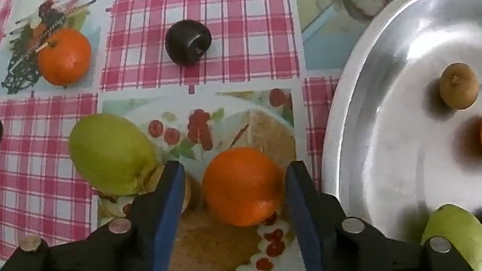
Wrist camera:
- Is the orange at pixel (243, 183) too wide for the robot's fingers, which open to 1.5 cm? Write 1 for yes and 0 for no.
- 1
- Which direction, right or left, would a robot push the steel bowl at pixel (401, 154) to get it to the orange at pixel (243, 183)?
- Left
- From the camera's view, does the tangerine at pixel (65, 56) sit to the right or to the left of the steel bowl at pixel (401, 154)?
- Left
- The green fruit at pixel (111, 154) is where the steel bowl at pixel (401, 154) has to end up. Which way does it move, left or right?
- Left
- From what you can see on screen, is the orange at pixel (243, 183) up or down from the tangerine?
- Down
- Relative to the steel bowl at pixel (401, 154), is the tangerine up or down in the image?
- Up
